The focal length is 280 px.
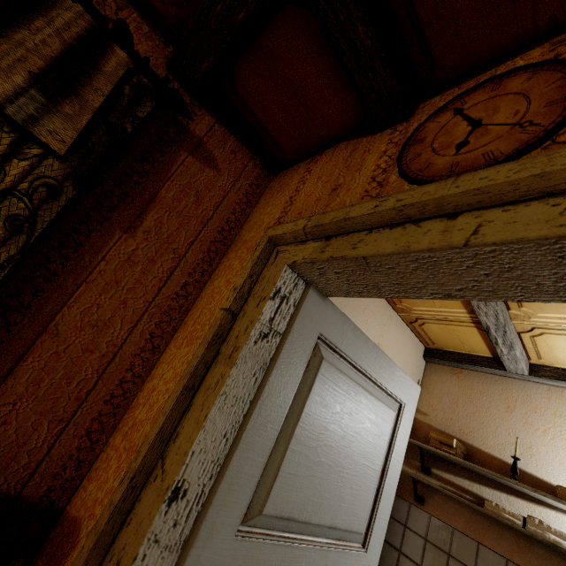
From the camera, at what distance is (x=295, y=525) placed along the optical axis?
103 cm

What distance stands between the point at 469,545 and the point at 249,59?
3539mm

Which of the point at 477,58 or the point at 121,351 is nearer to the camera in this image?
the point at 477,58

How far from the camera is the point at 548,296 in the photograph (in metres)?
0.63

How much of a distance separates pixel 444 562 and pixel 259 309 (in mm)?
2767

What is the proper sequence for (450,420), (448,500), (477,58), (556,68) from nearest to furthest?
(556,68) < (477,58) < (448,500) < (450,420)

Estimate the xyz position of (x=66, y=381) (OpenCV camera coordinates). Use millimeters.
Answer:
(-843, 385, 1104)

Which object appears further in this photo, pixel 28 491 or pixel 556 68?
pixel 28 491

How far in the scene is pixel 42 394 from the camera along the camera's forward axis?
1056mm

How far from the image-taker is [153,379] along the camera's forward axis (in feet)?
4.09

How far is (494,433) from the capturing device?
2.45 m

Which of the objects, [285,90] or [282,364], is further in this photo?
[285,90]

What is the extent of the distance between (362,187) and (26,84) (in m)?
1.13

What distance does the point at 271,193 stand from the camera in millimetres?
1645

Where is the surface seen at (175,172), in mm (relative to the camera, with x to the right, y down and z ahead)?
(-529, -542, 1393)

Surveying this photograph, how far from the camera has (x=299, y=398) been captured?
1.06 meters

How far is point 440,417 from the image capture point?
2.78m

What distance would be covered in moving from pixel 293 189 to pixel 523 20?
96 centimetres

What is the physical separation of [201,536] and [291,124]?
171 centimetres

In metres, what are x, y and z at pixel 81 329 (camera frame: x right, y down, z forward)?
(-0.81, 0.19, 1.14)

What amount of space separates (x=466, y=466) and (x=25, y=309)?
10.1ft

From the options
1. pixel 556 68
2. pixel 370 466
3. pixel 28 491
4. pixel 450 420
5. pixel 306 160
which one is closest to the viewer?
pixel 556 68

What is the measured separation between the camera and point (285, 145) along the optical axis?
1616mm
